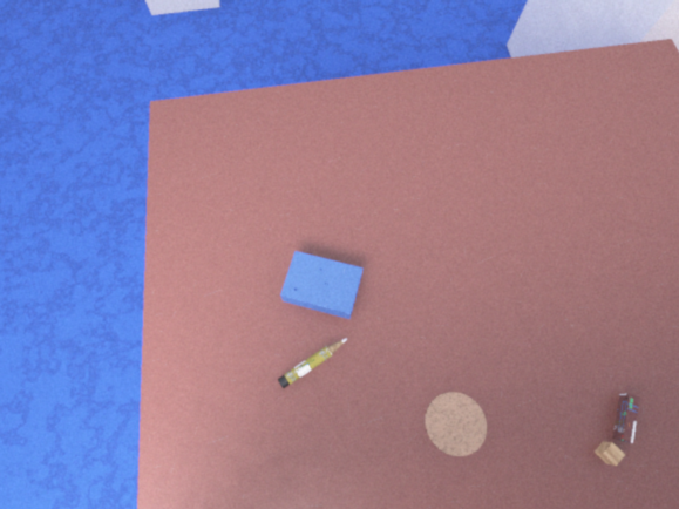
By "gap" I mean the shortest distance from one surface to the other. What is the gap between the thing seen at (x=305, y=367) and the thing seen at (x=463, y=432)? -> around 163 mm
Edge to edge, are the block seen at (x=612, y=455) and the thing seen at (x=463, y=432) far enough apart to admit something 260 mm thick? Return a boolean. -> false
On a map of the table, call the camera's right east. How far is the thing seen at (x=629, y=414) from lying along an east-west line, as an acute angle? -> around 69 deg
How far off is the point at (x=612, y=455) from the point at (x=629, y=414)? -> around 66 mm
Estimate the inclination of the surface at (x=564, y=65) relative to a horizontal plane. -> around 0 deg
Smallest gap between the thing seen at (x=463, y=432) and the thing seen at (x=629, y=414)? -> around 186 mm
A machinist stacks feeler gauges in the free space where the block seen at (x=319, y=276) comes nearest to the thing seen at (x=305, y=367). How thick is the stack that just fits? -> around 34 mm
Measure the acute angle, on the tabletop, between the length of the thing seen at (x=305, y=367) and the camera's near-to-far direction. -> around 53 deg
